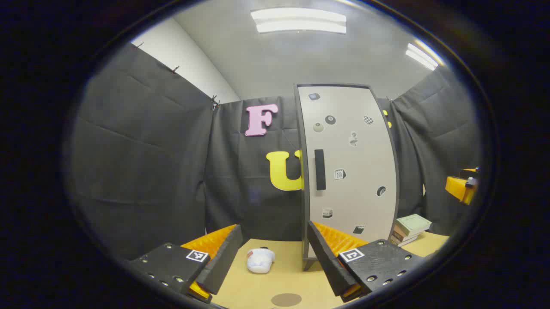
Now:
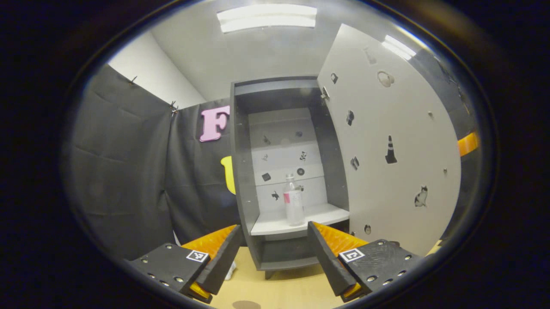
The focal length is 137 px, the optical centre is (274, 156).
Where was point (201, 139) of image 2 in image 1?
[246, 133]
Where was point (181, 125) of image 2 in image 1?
[224, 119]
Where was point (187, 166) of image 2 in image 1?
[230, 158]
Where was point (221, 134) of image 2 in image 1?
[267, 131]
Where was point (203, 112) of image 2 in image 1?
[247, 108]
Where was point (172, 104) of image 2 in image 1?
[213, 98]
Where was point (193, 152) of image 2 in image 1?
[237, 145]
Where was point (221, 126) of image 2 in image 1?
[267, 123]
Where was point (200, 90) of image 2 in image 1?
[236, 88]
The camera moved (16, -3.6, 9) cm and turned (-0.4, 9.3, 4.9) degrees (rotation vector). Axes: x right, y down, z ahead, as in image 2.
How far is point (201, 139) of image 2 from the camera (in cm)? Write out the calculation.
In image 1: (246, 133)
Lens distortion: too large to triangulate
Estimated depth ≈ 100.4 cm
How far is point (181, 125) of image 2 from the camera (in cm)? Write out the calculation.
In image 1: (224, 119)
Lens distortion: too large to triangulate
Estimated depth ≈ 102.9 cm
